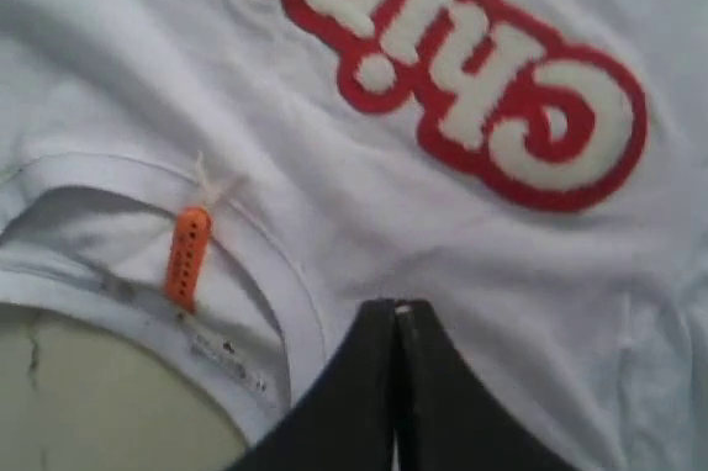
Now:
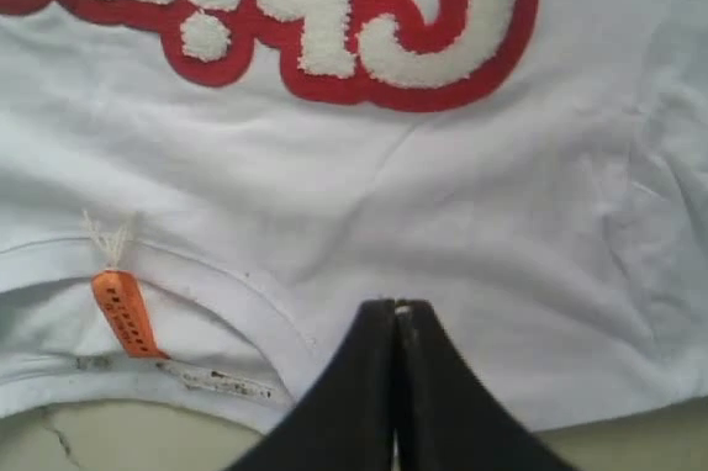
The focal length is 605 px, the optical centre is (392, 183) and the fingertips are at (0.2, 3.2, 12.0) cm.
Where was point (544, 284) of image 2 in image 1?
[554, 387]
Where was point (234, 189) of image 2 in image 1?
[333, 193]
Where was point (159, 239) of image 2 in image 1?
[246, 205]
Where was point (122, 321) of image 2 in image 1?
[182, 258]
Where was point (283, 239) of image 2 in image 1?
[350, 252]
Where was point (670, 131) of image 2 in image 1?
[699, 301]
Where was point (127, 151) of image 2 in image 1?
[262, 124]
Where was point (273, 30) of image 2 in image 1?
[430, 92]
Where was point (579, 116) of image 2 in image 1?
[634, 260]
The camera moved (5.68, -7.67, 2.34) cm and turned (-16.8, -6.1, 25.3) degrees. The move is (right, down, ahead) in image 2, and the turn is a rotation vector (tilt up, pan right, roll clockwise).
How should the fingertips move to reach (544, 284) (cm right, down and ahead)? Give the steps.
In image 1: (554, 387)
Lens distortion: small
Corrected for the turn = (554, 387) rotated by (16.8, 6.1, -25.3) degrees = (651, 110)
Parallax in y = 110 - 284 = -174 px
Pixels from centre = 110 - 183 = -73 px
Depth = (focal length * move down - pixels from centre * move ahead) / parallax = (605 * (-7.67) - (-73) * 2.34) / (-174) = (-4640.35 - (-170.82)) / (-174) = -4469.53 / (-174) = 25.7 cm
Right of the camera = (x - centre x) * depth / focal length = (544 - 392) * 25.7 / 605 = 6.5 cm
Down from the camera = (y - centre y) * depth / focal length = (284 - 183) * 25.7 / 605 = 4.3 cm
From the fingertips = (right, down, depth) - fingertips = (6.5, 4.3, 25.7) - (0.2, 3.2, 12.0) = (6.3, 1.1, 13.7) cm
Is that point where the fingertips would close? no
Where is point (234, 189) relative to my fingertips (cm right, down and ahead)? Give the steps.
In image 1: (333, 193)
Lens distortion: small
Corrected for the turn = (333, 193) rotated by (16.8, 6.1, -25.3) degrees = (366, 29)
Parallax in y = 29 - 189 = -160 px
Pixels from centre = 29 - 183 = -154 px
Depth = (focal length * move down - pixels from centre * move ahead) / parallax = (605 * (-7.67) - (-154) * 2.34) / (-160) = (-4640.35 - (-360.36)) / (-160) = -4279.99 / (-160) = 26.7 cm
Right of the camera = (x - centre x) * depth / focal length = (234 - 392) * 26.7 / 605 = -7.0 cm
Down from the camera = (y - centre y) * depth / focal length = (189 - 183) * 26.7 / 605 = 0.3 cm
From the fingertips = (right, down, depth) - fingertips = (-7.0, 0.3, 26.7) - (0.2, 3.2, 12.0) = (-7.2, -2.9, 14.7) cm
Is that point where the fingertips would close? no
